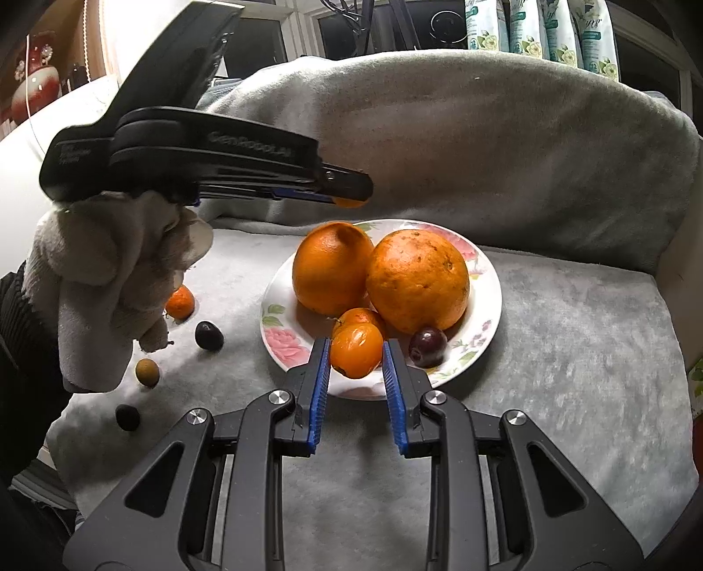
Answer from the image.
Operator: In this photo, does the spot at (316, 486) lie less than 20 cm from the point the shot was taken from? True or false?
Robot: True
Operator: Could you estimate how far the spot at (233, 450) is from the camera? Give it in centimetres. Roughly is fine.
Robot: 7
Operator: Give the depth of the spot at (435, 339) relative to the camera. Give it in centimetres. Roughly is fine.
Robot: 15
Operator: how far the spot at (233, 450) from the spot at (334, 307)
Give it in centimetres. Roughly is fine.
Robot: 13
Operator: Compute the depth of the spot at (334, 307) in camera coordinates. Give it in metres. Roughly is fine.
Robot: 0.19
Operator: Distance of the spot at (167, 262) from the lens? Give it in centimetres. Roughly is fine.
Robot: 11
